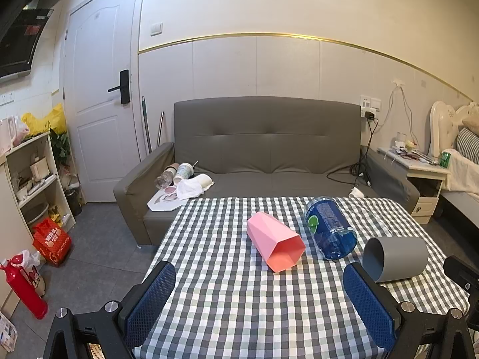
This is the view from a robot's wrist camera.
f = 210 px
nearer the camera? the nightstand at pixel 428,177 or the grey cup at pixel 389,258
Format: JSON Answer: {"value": "grey cup"}
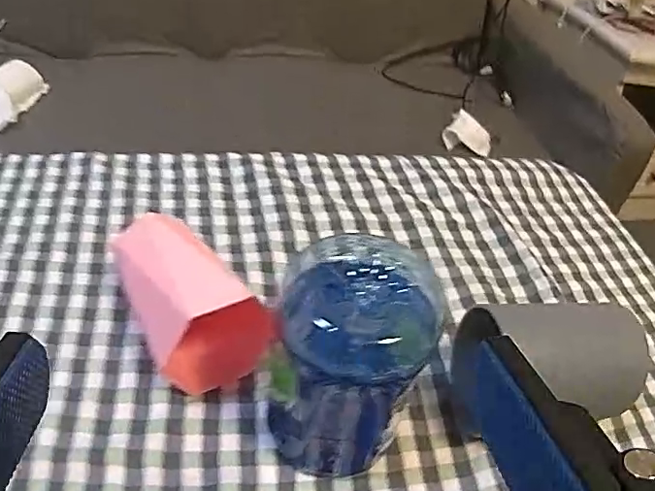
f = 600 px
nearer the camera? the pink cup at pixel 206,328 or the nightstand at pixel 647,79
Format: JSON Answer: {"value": "pink cup"}
